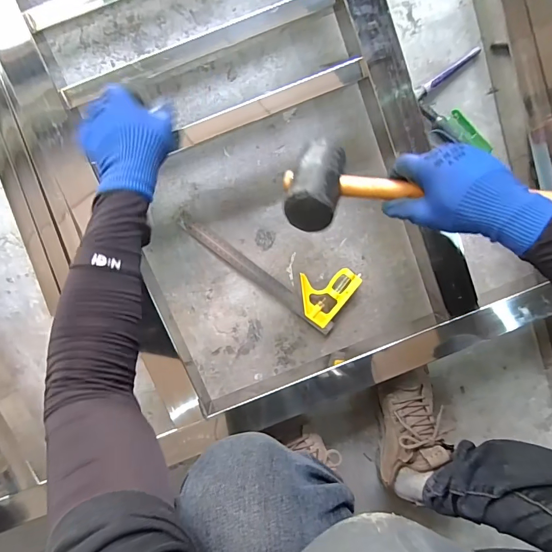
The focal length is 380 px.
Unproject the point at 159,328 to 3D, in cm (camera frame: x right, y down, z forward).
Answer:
(-16.0, 7.2, 51.9)

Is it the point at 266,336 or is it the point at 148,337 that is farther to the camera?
the point at 266,336

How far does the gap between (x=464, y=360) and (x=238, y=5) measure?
26.41 inches

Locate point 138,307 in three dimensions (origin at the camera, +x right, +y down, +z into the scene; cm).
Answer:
(-14.7, 3.4, 40.6)

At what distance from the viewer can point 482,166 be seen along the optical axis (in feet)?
1.243

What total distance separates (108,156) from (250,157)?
22.8cm

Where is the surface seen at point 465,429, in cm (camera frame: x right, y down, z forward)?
(34.0, 27.5, 68.1)

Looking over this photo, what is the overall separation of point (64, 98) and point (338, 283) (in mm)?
459

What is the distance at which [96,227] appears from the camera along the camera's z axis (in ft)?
1.270

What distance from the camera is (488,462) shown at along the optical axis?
520 millimetres

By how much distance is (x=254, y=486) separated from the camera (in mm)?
264

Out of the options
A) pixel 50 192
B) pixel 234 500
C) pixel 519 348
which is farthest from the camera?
pixel 519 348

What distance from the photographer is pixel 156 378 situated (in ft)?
1.808

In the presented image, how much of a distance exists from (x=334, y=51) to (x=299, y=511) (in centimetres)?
58.7

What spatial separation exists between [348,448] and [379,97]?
58.1 centimetres

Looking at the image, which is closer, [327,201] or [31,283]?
[327,201]

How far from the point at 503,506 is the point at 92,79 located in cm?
75.8

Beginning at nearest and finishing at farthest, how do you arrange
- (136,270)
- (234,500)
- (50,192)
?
(234,500), (136,270), (50,192)

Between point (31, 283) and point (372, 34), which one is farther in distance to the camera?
point (31, 283)

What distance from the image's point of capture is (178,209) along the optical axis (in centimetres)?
59.1

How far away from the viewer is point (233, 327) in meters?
0.630

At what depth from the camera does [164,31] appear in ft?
1.825

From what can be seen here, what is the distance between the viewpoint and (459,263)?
52.9 cm
